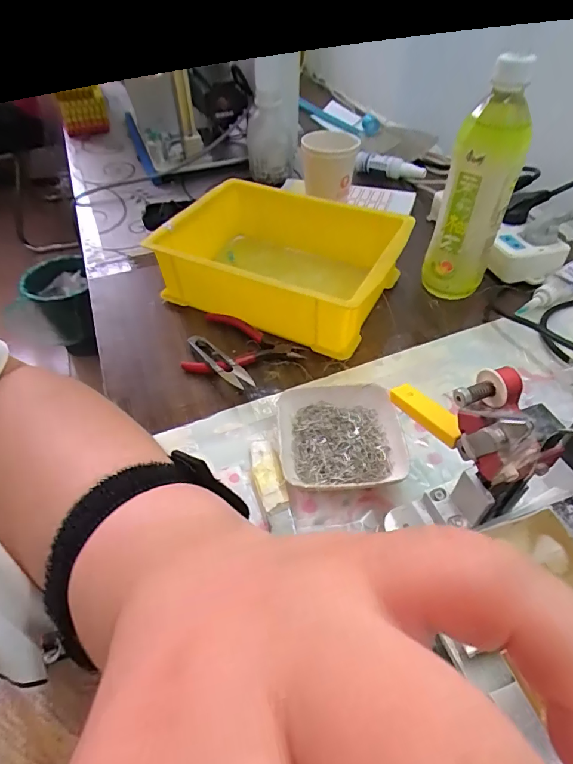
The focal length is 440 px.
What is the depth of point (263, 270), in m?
0.452
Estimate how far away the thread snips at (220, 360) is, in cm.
42.0
